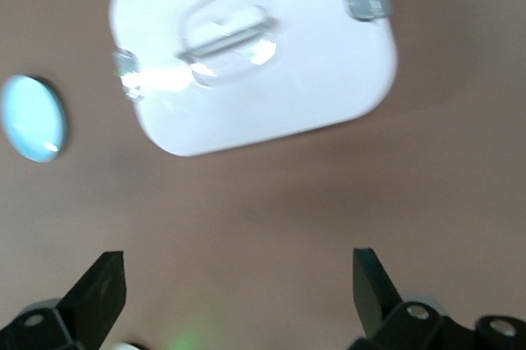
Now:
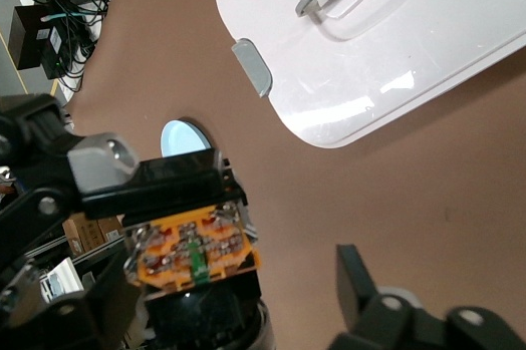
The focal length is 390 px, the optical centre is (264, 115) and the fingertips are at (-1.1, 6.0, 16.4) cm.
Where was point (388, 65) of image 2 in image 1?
[231, 113]
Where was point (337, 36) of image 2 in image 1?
[202, 80]
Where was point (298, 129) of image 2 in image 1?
[155, 135]
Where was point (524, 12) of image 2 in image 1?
[314, 110]
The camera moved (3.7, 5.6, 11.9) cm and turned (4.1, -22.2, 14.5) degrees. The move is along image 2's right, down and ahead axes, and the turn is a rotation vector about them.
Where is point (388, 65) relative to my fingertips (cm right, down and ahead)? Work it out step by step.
In image 1: (231, 113)
Lens distortion: small
Without the rotation = (231, 113) rotated by (-4.1, 22.2, -14.5) degrees = (389, 130)
Disparity in y = 130 - 65 = 65 px
Pixels from centre = 130 - 115 = 15 px
Depth = (focal length * move down - pixels from centre * move ahead) / disparity = (390 * 5.6 - 15 * 11.9) / 65 = (2184 - 178.5) / 65 = 2005.5 / 65 = 30.9 cm
Right of the camera = (x - centre x) * depth / focal length = (388 - 264) * 30.9 / 390 = 9.8 cm
Down from the camera = (y - centre y) * depth / focal length = (65 - 115) * 30.9 / 390 = -4.0 cm
From the fingertips = (right, down, depth) - fingertips = (9.8, -4.0, 30.9) - (-1.1, 6.0, 16.4) = (10.9, -10.0, 14.5) cm
Would the fingertips close on that exact spot? no
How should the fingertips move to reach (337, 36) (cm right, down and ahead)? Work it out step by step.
In image 1: (202, 80)
Lens distortion: small
Without the rotation = (202, 80) rotated by (-4.1, 22.2, -14.5) degrees = (350, 105)
Disparity in y = 105 - 36 = 69 px
Pixels from centre = 105 - 115 = -10 px
Depth = (focal length * move down - pixels from centre * move ahead) / disparity = (390 * 5.6 - (-10) * 11.9) / 69 = (2184 - (-119)) / 69 = 2303 / 69 = 33.4 cm
Right of the camera = (x - centre x) * depth / focal length = (337 - 264) * 33.4 / 390 = 6.3 cm
Down from the camera = (y - centre y) * depth / focal length = (36 - 115) * 33.4 / 390 = -6.8 cm
From the fingertips = (right, down, depth) - fingertips = (6.3, -6.8, 33.4) - (-1.1, 6.0, 16.4) = (7.4, -12.8, 17.0) cm
Would the fingertips close on that exact spot? no
